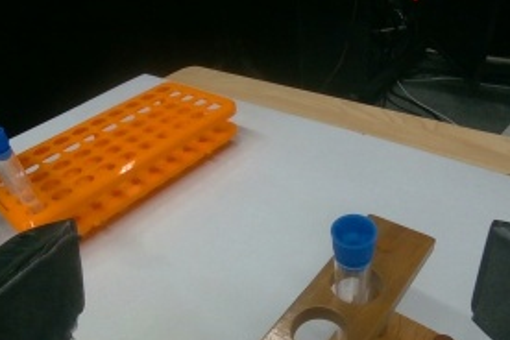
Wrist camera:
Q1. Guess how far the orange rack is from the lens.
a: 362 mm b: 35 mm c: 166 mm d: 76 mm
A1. a

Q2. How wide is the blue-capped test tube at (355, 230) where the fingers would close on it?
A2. 13 mm

